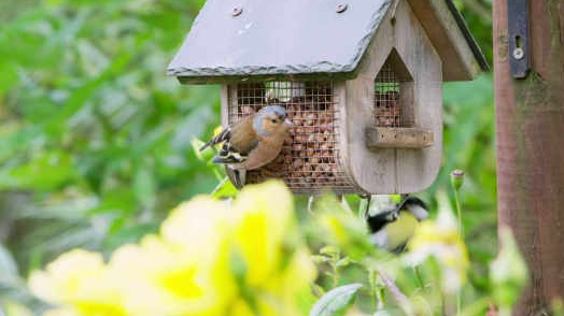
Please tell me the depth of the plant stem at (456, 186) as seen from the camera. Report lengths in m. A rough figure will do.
1.45 m
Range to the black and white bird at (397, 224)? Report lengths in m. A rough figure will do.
1.76 m
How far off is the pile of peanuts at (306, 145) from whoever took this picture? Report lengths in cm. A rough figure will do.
191 cm
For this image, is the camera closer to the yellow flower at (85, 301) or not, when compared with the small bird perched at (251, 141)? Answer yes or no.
yes
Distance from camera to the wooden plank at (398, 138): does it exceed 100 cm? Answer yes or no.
yes
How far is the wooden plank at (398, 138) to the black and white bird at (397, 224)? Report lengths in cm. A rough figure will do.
18 cm
